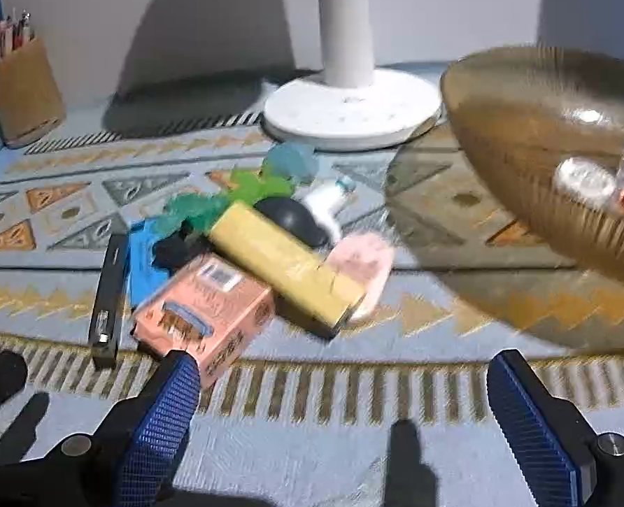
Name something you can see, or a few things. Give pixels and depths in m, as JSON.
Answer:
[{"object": "white jar", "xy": [587, 179], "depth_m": 0.241}, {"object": "pink carton", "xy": [203, 315], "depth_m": 0.189}, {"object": "small white bottle", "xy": [329, 200], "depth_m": 0.246}, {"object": "amber ribbed bowl", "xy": [511, 137], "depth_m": 0.290}]

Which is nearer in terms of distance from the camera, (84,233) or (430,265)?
(430,265)

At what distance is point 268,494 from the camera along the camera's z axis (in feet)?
0.47

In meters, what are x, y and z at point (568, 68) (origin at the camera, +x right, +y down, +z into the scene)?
(0.216, -0.156, 0.293)

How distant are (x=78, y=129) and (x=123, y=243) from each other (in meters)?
0.31

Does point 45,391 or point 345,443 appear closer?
point 345,443

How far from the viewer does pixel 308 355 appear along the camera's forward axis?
191 mm

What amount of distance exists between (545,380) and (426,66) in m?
0.37

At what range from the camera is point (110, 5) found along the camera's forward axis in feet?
1.35

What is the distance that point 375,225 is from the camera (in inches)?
10.06

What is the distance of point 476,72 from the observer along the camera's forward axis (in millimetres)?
274

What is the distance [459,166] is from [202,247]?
0.19 metres

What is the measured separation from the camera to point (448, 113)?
0.21m

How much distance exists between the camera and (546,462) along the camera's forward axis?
0.07 metres

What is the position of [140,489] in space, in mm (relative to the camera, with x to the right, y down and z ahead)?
(-36, 49, 75)

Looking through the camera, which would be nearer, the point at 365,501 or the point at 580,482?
the point at 580,482

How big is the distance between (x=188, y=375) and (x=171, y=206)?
0.15 metres

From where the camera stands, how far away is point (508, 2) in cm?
36.3
